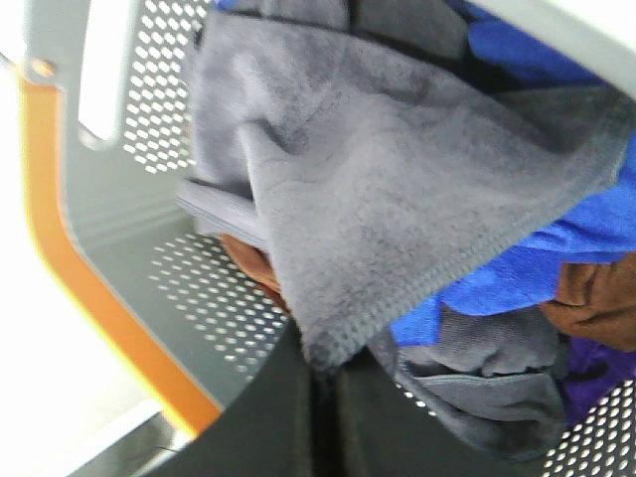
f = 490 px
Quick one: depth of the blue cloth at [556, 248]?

roughly 27.1 centimetres

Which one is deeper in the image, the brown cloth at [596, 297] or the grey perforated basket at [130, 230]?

the grey perforated basket

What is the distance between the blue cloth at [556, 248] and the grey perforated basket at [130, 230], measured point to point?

roughly 29.3 centimetres

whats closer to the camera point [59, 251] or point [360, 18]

point [360, 18]

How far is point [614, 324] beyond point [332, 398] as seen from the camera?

roughly 18.8 centimetres

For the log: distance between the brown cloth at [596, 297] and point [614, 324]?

roughly 1.7 centimetres

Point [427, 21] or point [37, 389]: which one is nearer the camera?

point [427, 21]

